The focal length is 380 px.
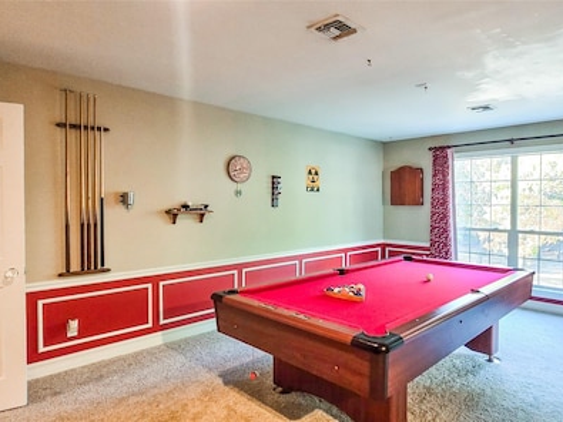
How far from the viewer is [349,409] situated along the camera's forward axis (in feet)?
7.33

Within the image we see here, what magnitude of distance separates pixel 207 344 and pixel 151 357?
49 centimetres

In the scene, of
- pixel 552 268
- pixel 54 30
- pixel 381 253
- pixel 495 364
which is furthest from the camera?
pixel 381 253

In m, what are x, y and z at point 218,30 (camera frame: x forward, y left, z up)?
(2.27, 0.35, 1.04)

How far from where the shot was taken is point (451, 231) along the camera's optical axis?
5000mm

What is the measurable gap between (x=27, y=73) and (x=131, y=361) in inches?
92.7

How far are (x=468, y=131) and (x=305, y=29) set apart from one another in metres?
3.63

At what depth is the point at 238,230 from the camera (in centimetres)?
426

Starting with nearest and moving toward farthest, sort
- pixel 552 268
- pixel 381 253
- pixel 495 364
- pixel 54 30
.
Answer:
pixel 54 30
pixel 495 364
pixel 552 268
pixel 381 253

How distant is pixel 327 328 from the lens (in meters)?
1.78

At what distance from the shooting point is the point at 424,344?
69.3 inches

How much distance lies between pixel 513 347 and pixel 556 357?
1.12ft

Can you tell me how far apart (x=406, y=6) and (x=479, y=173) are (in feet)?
12.3

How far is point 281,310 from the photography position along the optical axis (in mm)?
2095

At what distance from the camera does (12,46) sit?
269cm

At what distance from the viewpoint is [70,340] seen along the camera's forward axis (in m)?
3.26

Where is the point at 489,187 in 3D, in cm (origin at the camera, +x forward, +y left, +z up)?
(484, -281, 32)

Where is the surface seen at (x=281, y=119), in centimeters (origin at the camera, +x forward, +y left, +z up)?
(455, -2, 108)

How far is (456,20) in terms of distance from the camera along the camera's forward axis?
77.9 inches

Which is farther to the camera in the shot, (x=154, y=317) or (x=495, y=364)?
(x=154, y=317)

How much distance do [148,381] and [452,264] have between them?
2.76 meters

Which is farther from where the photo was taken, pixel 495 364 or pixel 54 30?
pixel 495 364

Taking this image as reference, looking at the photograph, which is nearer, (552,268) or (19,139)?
(19,139)
